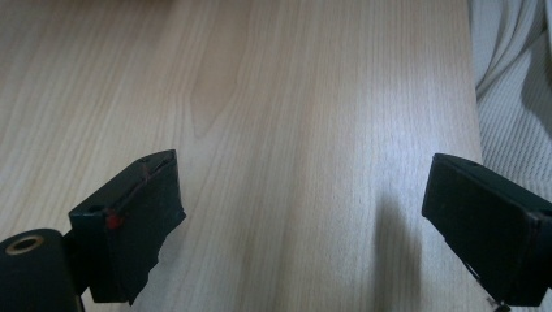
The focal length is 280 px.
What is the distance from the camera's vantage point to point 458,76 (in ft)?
0.440

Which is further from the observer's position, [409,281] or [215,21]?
[215,21]

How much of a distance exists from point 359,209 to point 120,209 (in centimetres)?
8.8

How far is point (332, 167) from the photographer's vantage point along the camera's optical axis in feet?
0.410

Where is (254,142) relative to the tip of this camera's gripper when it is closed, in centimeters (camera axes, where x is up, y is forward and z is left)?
(1.4, 2.0, 2.0)

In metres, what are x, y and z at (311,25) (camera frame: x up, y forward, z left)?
(0.072, 0.155, -0.020)

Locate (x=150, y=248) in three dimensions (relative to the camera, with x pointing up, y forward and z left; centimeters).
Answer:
(-2.6, 7.8, 3.5)

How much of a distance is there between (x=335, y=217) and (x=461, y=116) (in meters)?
0.074

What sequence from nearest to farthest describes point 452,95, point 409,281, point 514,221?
point 514,221
point 409,281
point 452,95

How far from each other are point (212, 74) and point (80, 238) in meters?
0.109

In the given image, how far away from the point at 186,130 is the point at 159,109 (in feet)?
0.069

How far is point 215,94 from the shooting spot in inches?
5.75

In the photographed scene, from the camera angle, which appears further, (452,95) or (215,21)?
(215,21)

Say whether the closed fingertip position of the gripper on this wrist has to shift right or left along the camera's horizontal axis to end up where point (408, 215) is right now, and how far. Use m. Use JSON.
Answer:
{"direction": "right", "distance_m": 0.044}

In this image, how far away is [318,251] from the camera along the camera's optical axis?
11.3 cm

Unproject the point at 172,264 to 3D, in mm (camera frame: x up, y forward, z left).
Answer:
(-45, 118, 43)

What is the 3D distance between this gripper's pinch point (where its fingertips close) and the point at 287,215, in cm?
1.9

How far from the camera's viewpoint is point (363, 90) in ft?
0.450

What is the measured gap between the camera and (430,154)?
122 millimetres

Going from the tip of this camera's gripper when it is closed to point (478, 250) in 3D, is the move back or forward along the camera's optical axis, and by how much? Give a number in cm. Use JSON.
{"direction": "back", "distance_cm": 4.3}

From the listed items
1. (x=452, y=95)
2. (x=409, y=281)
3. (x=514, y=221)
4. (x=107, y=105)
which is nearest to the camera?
(x=514, y=221)

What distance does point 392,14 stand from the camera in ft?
0.498

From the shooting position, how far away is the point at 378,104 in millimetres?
134

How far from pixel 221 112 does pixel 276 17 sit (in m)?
0.066

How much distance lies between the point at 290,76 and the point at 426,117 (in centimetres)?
6.7

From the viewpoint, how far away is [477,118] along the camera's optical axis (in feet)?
0.413

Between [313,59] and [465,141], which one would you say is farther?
[313,59]
